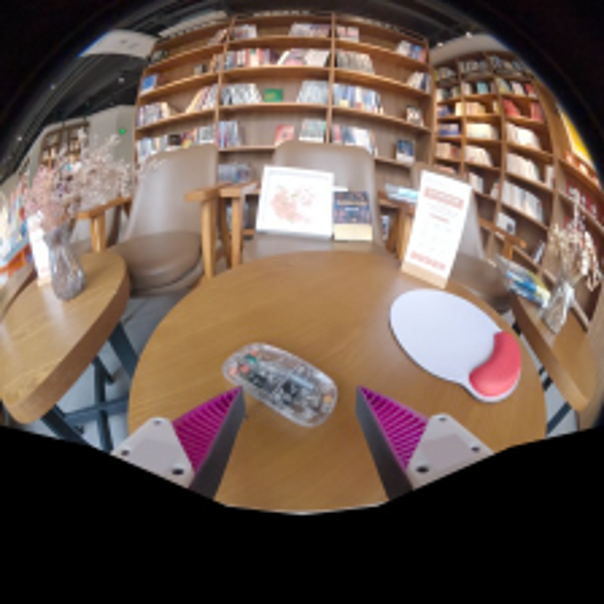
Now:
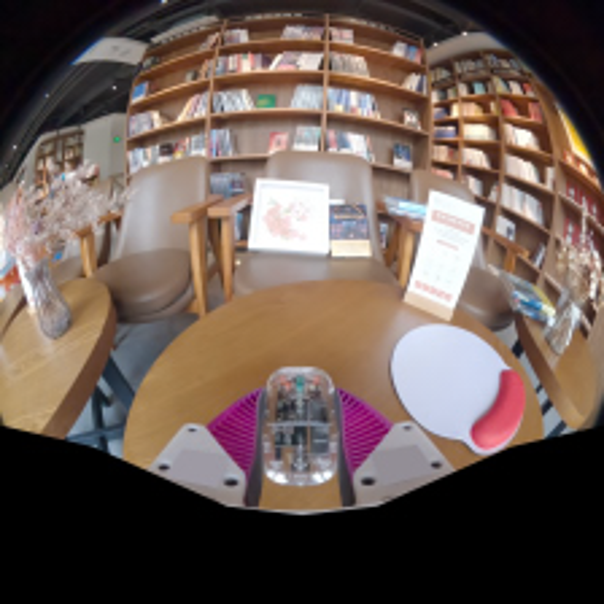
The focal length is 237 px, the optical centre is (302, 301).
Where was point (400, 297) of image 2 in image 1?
[398, 267]
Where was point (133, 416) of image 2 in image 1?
[146, 354]
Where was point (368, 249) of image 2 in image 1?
[369, 233]
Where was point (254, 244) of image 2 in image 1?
[262, 225]
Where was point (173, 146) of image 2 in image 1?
[182, 137]
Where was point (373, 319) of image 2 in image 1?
[373, 282]
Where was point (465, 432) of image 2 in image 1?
[463, 377]
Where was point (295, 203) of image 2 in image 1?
[301, 189]
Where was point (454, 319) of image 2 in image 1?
[448, 287]
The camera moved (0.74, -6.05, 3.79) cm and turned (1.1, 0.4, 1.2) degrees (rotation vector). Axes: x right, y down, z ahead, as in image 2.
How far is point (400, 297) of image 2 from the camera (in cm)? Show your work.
Match in image 1: (398, 267)
Lens distortion: too large to triangulate
Estimated depth ≈ 44.7 cm
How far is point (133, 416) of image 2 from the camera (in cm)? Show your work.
Match in image 1: (146, 354)
Lens distortion: too large to triangulate
Estimated depth ≈ 19.3 cm
